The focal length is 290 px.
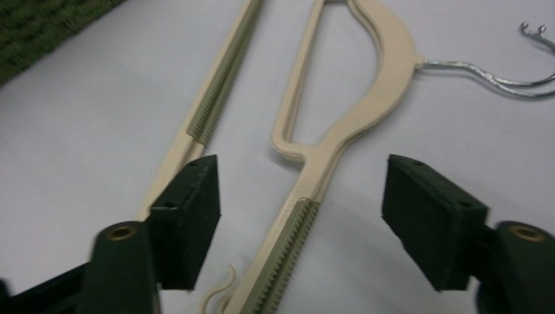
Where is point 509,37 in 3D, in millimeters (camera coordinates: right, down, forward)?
(144, -74, 175)

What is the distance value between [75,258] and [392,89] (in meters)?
0.199

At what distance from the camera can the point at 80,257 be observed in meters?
0.152

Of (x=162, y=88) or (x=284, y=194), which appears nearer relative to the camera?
(x=284, y=194)

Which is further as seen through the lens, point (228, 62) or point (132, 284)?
point (228, 62)

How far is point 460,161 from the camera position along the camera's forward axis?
141 millimetres

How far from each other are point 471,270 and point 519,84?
14.0cm

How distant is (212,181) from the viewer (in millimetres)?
92

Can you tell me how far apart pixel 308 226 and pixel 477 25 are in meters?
0.175

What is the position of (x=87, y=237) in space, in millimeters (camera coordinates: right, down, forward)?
(-106, 45, 158)

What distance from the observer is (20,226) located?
17.0 centimetres

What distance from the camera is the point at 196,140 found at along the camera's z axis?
0.559 ft

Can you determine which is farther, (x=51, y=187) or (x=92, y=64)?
(x=92, y=64)

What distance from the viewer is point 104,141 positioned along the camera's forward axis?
193mm

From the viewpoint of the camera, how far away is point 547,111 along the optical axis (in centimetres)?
14.6

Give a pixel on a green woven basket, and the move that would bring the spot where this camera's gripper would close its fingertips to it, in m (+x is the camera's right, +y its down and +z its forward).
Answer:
[39, 25], offset (-0.216, -0.121, 0.135)

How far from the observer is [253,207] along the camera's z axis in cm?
14.9

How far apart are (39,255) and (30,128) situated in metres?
0.111
